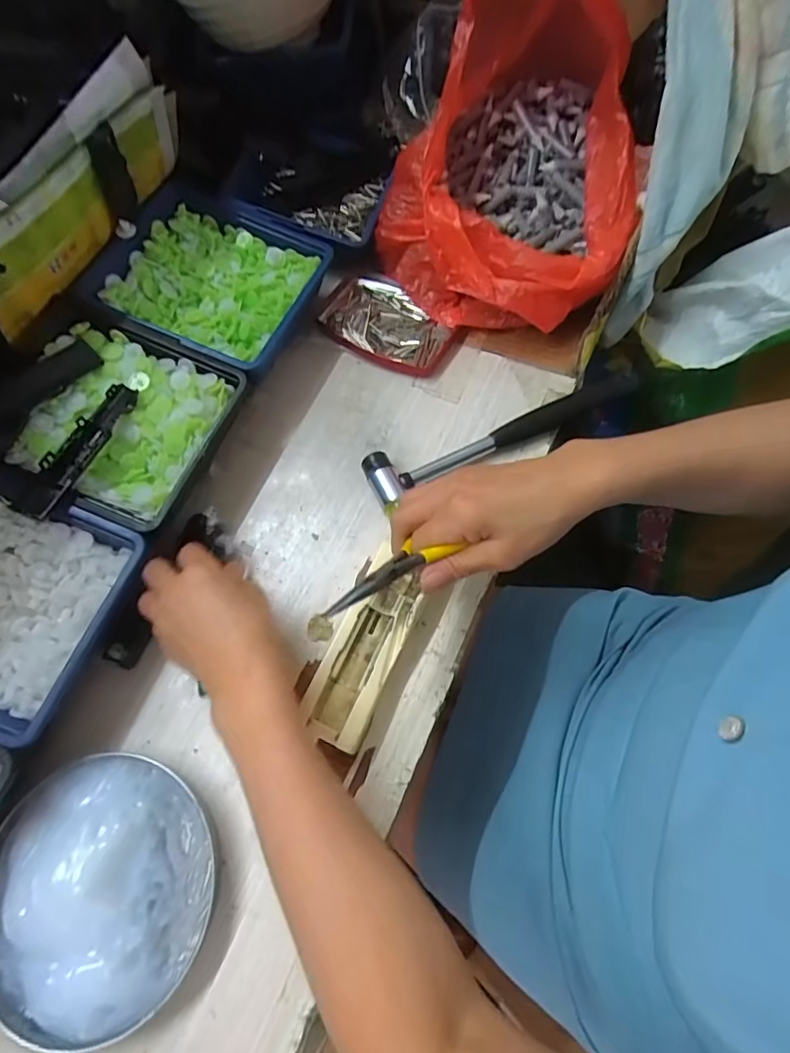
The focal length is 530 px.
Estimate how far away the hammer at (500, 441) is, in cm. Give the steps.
Opposite edges: (377, 501), (632, 372)
True span parallel to the image plane ≈ 23.3 cm
Span in pixels = √((632 - 377)² + (501 - 372)²) = 286 px
Depth = focal length × true span / span in pixels = 530 × 23.3 / 286 = 43.2 cm
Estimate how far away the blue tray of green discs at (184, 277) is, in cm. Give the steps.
Opposite edges: (113, 241), (296, 332)
True span parallel to the image plane ≈ 17.8 cm
Span in pixels = √((296 - 113)² + (332 - 241)²) = 204 px
Depth = focal length × true span / span in pixels = 530 × 17.8 / 204 = 46.2 cm
